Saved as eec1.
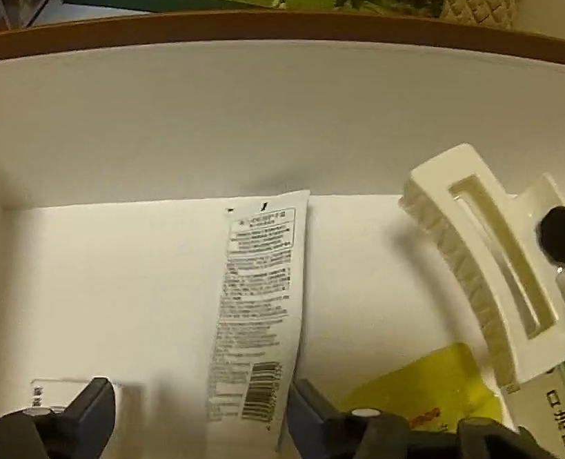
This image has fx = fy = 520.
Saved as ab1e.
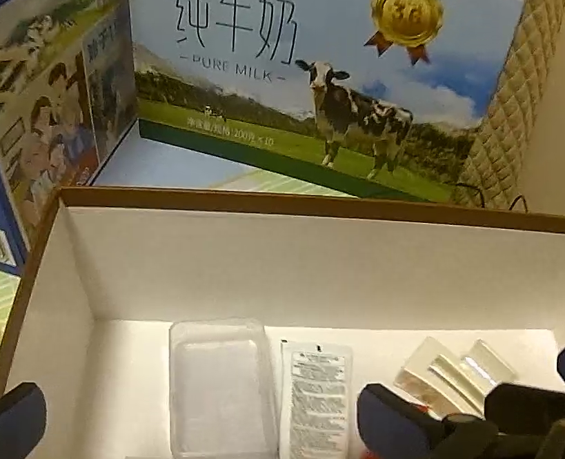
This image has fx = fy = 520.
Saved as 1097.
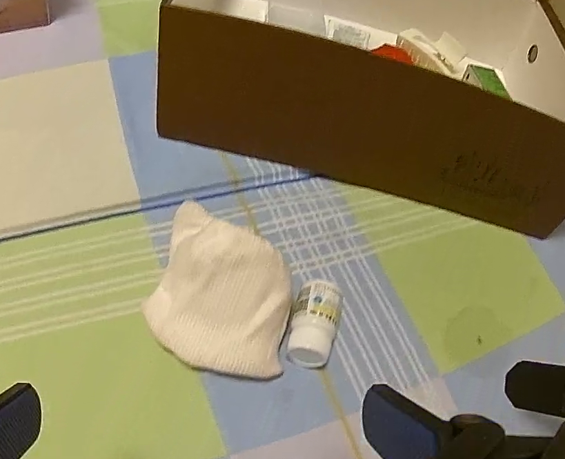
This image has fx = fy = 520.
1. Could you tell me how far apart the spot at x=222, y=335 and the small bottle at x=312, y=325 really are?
It's about 5.2 centimetres.
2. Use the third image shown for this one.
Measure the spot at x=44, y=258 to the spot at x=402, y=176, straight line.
About 25.9 centimetres.
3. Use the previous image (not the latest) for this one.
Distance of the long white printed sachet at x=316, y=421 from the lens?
It's roughly 27.7 centimetres from the lens.
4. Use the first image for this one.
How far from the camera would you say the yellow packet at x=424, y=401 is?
It's roughly 20.6 centimetres from the lens.
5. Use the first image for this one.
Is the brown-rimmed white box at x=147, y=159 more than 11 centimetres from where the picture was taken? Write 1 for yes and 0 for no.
1
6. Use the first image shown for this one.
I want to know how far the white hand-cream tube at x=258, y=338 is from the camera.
The depth is 22.8 centimetres.
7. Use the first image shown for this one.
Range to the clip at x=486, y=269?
Somewhere near 16.6 centimetres.
